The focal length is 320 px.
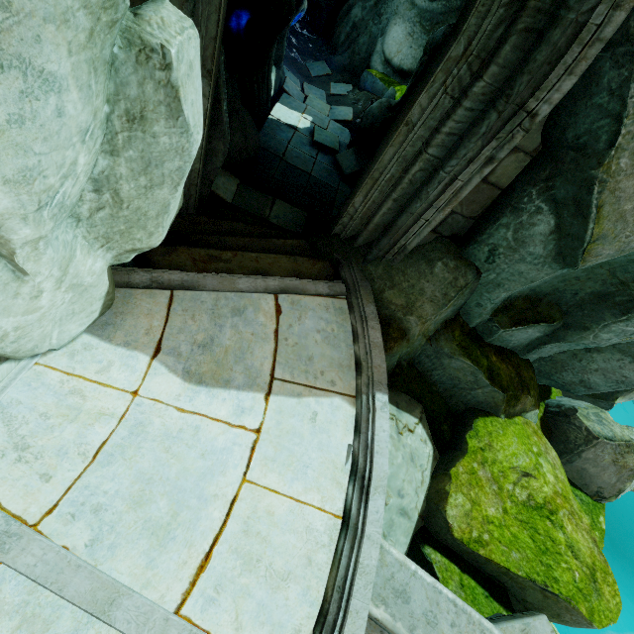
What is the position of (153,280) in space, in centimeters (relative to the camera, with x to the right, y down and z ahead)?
(-212, -47, 411)

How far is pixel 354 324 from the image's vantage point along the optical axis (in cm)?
513

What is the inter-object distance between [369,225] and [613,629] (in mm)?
15610

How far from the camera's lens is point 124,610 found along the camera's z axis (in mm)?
2648

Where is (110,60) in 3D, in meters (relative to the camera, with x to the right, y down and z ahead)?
(-1.10, -1.36, 1.68)

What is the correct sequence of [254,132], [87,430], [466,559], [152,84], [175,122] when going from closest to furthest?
[152,84]
[175,122]
[87,430]
[466,559]
[254,132]

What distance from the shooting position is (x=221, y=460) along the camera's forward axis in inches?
137

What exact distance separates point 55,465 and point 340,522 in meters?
2.97

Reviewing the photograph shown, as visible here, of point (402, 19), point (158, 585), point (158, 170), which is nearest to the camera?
point (158, 170)

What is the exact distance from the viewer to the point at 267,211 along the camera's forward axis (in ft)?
22.2

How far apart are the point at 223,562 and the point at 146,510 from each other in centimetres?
90

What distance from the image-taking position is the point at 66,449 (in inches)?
119

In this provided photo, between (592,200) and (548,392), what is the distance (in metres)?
5.95

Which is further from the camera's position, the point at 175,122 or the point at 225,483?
the point at 225,483

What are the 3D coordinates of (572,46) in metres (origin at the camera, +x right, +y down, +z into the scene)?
(2.29, -2.43, 2.84)

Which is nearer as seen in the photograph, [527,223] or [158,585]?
[158,585]

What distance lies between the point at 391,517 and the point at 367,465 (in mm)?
1321

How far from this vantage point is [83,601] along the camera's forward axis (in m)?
2.58

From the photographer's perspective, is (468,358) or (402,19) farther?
(402,19)

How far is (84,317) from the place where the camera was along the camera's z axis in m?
3.36

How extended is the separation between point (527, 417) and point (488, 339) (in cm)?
194

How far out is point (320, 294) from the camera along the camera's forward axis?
516 cm

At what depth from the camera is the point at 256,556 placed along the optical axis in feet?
10.5
